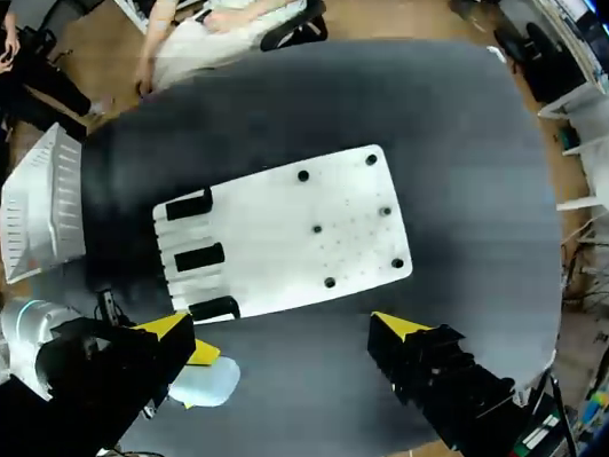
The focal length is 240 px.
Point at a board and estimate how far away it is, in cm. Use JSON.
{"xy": [303, 235], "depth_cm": 26.7}
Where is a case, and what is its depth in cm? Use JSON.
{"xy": [206, 381], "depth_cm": 13.3}
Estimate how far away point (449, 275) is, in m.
0.258
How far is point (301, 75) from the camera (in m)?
0.277
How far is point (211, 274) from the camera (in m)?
0.275
